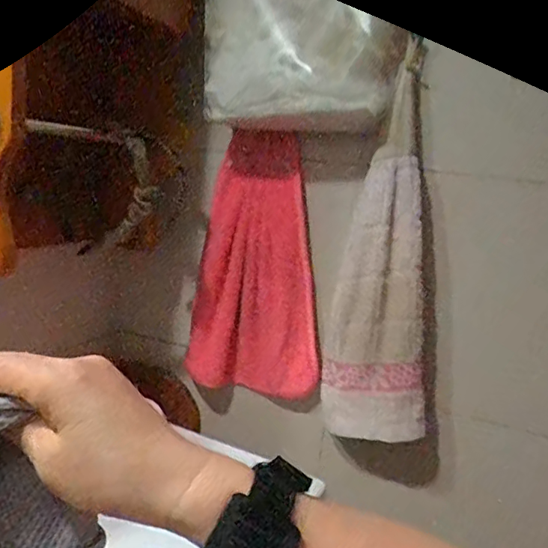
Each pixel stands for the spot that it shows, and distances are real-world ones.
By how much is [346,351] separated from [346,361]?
12mm

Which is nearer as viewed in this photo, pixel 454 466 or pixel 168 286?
pixel 454 466

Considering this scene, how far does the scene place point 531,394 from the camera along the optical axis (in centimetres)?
57.1

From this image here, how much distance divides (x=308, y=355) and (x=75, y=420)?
0.485 metres

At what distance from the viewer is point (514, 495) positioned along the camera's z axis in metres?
0.646

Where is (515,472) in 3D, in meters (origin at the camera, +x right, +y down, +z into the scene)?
(0.289, 0.238, 0.636)

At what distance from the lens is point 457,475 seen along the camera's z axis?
664mm

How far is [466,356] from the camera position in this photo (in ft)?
2.104

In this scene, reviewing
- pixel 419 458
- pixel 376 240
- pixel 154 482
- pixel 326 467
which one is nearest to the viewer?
pixel 154 482

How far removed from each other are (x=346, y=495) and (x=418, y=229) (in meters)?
0.386

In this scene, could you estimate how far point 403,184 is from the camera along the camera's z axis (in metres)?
0.633

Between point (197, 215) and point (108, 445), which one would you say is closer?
point (108, 445)

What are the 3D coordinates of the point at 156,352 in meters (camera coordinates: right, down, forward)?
(-0.174, 0.116, 0.789)

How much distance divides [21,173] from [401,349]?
573 millimetres

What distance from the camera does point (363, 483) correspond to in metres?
0.725

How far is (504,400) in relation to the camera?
61.7cm

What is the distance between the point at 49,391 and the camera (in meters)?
0.241

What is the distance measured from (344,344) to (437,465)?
19.7 cm

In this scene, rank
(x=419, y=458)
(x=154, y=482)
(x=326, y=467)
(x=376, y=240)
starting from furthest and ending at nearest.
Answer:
1. (x=326, y=467)
2. (x=419, y=458)
3. (x=376, y=240)
4. (x=154, y=482)

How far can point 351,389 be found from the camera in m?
0.649

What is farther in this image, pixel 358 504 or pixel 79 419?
pixel 358 504

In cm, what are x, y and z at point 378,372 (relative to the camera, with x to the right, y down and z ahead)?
(12.5, 11.8, 63.4)

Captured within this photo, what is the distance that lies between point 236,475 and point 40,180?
634mm
